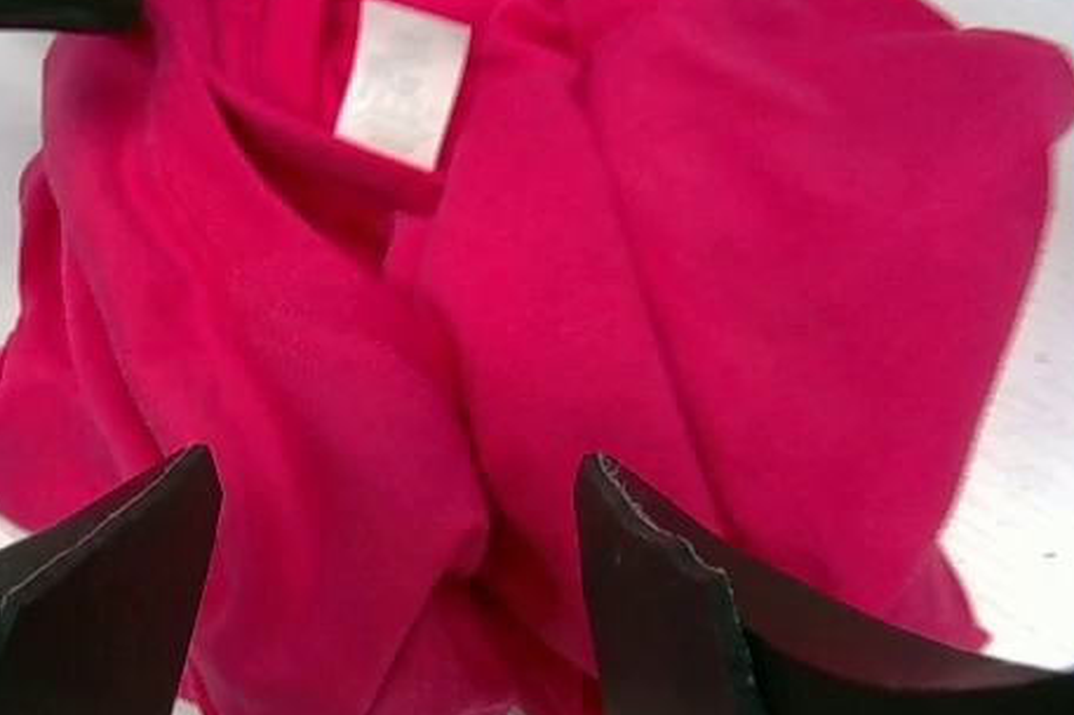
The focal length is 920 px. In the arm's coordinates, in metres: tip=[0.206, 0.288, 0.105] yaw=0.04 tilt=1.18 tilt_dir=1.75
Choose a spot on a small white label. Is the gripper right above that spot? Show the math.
Small white label: pixel (410, 55)
Going straight down, the gripper lands at: (438, 495)
Offset right in the picture ~ -0.017 m
Offset up in the picture ~ 0.116 m
Picture right, in the arm's axes = (cos(yaw), sin(yaw)) = (cos(0.04), sin(0.04)) = (0.999, 0.040)
Picture up, in the arm's axes = (-sin(yaw), cos(yaw)) = (-0.040, 0.999)
Move = offset right * picture right + offset up * picture up = -0.017 * (0.999, 0.040) + 0.116 * (-0.040, 0.999) = (-0.022, 0.115) m
New position = tip + move = (0.206, 0.288) + (-0.022, 0.115) = (0.184, 0.403) m
Length of the move = sqrt((-0.022)**2 + 0.115**2) = 0.117 m
Lined up (within 0.02 m)? 0.117 >= 0.02, so no
